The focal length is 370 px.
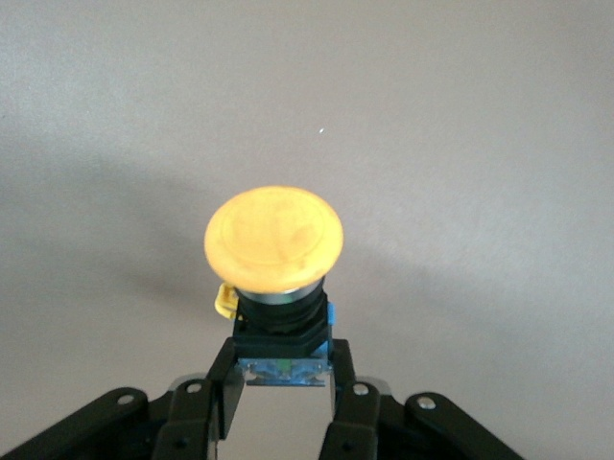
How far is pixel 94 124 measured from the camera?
0.234m

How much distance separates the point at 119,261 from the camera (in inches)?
9.58

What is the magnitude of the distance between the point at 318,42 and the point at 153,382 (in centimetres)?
25.5

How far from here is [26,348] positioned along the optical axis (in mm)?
242

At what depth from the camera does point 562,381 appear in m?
0.290

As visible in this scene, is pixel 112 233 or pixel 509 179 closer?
pixel 112 233

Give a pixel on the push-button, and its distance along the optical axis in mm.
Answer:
(276, 250), 99 mm

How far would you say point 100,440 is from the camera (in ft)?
0.313

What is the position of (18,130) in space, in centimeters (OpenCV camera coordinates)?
(-18.1, -6.4, 22.9)

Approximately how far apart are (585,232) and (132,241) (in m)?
0.328

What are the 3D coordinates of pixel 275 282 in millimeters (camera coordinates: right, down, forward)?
(-9, 13, 97)

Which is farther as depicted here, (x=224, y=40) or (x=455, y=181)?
(x=455, y=181)

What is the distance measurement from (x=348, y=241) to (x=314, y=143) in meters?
0.072

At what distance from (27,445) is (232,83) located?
213 millimetres

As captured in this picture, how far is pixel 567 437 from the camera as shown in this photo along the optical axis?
29.5 cm

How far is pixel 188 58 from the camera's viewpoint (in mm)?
237

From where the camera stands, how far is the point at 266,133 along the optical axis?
0.247 m
